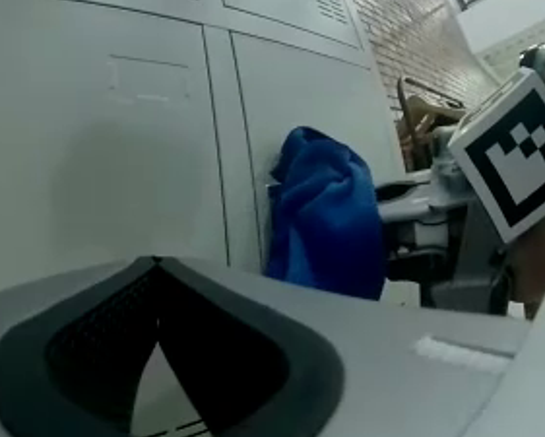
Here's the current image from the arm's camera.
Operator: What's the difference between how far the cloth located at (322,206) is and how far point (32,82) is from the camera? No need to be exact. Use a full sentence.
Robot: The distance from the camera to the cloth located at (322,206) exceeds that to point (32,82) by 9 cm.
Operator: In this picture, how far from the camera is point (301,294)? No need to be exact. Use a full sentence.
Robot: The camera is separated from point (301,294) by 10 cm.
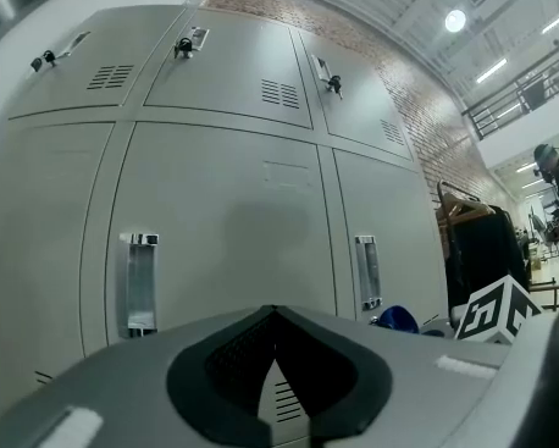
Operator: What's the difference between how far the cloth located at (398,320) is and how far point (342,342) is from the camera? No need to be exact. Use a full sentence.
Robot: The distance from the camera to the cloth located at (398,320) exceeds that to point (342,342) by 15 cm.
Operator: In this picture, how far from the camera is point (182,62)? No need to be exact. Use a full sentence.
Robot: The camera is separated from point (182,62) by 23 cm.
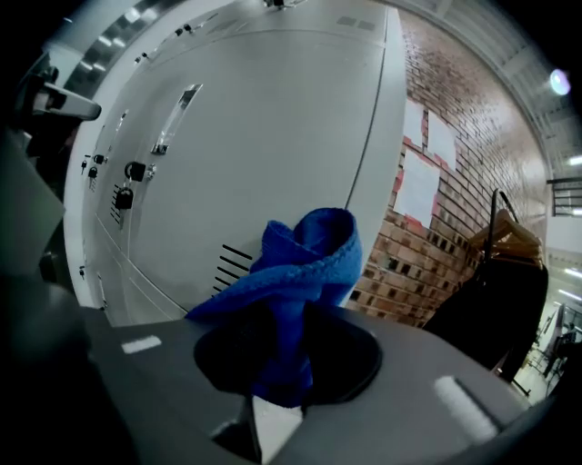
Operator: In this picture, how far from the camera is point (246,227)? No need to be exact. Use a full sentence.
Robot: The camera is separated from point (246,227) by 11 cm.
